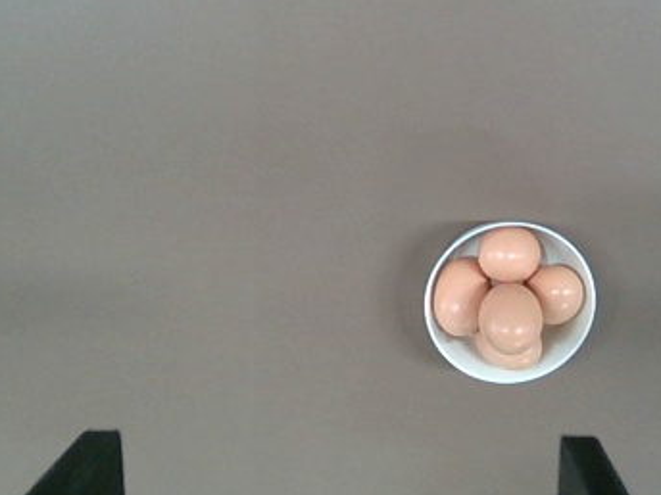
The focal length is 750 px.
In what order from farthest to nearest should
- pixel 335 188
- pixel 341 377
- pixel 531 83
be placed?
pixel 341 377 > pixel 335 188 > pixel 531 83

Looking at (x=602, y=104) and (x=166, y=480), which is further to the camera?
(x=166, y=480)

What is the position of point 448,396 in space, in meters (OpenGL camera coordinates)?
(0.093, -0.115, -0.585)

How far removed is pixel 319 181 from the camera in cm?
54.2

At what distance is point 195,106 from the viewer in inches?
21.01

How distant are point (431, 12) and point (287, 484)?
38.5cm

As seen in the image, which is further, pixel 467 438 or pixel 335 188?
pixel 467 438

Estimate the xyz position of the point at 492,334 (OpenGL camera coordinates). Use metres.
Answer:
(0.106, -0.057, -0.483)

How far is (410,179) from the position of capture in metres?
0.537

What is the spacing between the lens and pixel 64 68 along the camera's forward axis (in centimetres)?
53.3

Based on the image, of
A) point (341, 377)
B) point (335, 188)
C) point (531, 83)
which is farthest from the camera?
point (341, 377)

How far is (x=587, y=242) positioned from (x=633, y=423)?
155 millimetres

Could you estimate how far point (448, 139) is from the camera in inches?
20.72

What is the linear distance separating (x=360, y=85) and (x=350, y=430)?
270 mm

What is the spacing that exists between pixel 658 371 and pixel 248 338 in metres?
0.317

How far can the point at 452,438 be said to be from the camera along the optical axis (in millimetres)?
595

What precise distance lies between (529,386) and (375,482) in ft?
0.478

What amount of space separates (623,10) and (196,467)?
476 millimetres

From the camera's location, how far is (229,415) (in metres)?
0.603

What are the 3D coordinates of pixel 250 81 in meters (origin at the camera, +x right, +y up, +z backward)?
(-0.056, 0.118, -0.525)

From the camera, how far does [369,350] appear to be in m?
0.578

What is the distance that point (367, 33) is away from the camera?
509 mm

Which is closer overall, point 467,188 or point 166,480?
point 467,188
